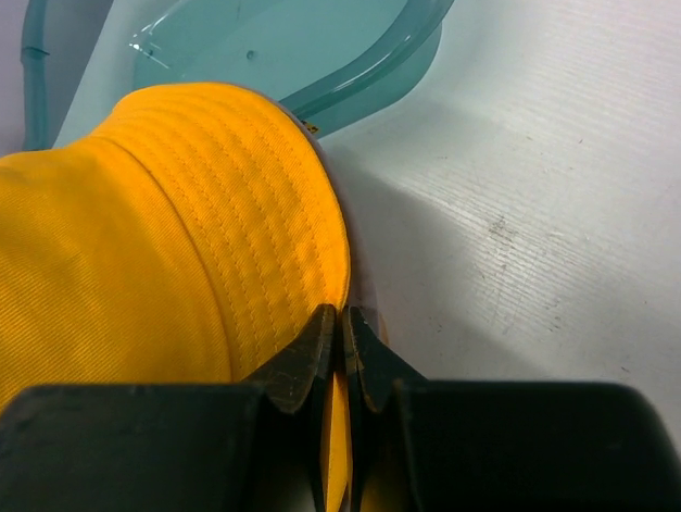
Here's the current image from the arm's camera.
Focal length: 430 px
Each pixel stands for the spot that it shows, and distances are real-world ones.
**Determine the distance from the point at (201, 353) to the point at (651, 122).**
9.7 in

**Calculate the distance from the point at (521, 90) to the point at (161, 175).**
8.5 in

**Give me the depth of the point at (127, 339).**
4.4 in

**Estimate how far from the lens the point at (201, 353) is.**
4.8 in

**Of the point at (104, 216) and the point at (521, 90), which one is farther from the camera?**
The point at (521, 90)

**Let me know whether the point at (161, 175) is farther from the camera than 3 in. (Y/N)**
Y

